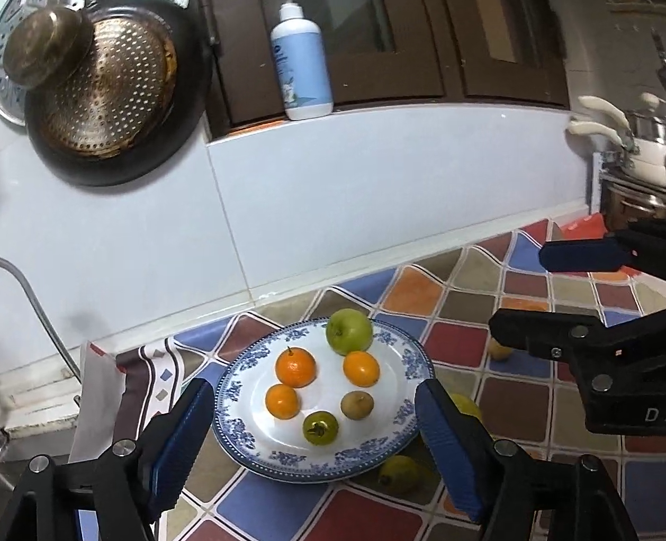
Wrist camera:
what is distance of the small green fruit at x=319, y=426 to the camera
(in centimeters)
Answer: The camera is 23.5 centimeters from the small green fruit at x=319, y=426.
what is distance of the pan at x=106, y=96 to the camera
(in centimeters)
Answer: The camera is 22.7 centimeters from the pan at x=106, y=96.
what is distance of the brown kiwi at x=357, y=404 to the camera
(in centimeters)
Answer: The camera is 25.5 centimeters from the brown kiwi at x=357, y=404.
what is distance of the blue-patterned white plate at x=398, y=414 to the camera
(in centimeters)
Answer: The camera is 25.1 centimeters from the blue-patterned white plate at x=398, y=414.
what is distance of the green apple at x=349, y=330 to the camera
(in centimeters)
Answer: The camera is 32.5 centimeters from the green apple at x=349, y=330.
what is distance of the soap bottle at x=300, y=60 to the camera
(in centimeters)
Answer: The camera is 32.3 centimeters from the soap bottle at x=300, y=60.
